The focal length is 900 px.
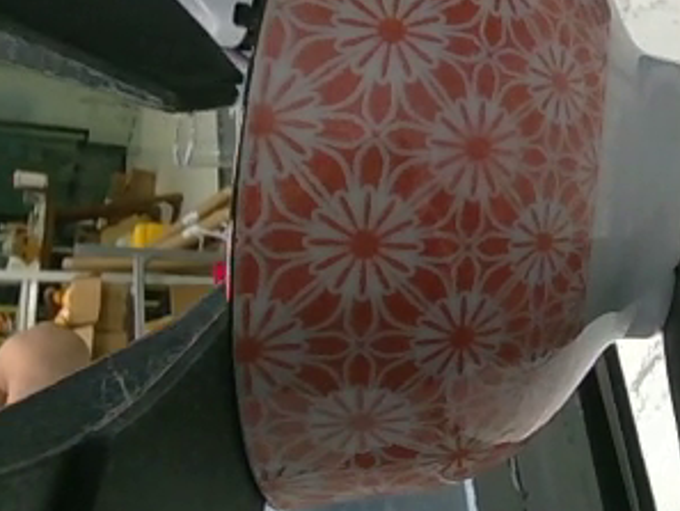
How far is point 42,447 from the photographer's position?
0.082m

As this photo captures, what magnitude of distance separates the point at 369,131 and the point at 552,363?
0.042 m

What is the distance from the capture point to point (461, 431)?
0.403 feet

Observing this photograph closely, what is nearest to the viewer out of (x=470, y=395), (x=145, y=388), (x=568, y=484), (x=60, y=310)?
(x=145, y=388)

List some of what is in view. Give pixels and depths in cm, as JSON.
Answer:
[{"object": "orange-red bowl", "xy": [427, 124], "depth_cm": 10.8}]

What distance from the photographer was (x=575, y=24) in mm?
117

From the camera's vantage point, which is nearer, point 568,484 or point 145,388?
point 145,388

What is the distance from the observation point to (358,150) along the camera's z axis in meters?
0.106

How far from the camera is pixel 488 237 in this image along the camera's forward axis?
0.110 m

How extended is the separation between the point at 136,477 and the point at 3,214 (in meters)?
5.572

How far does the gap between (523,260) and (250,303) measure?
0.033 m

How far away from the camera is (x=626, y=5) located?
415mm

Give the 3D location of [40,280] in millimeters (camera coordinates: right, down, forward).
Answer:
(-1282, 94, 4190)

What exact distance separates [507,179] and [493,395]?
3.0 centimetres

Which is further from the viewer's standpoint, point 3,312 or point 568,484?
point 3,312

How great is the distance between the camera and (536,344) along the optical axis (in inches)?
4.64

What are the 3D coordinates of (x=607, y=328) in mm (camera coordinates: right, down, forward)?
(39, 11, 127)

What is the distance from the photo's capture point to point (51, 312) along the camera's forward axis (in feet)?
13.583
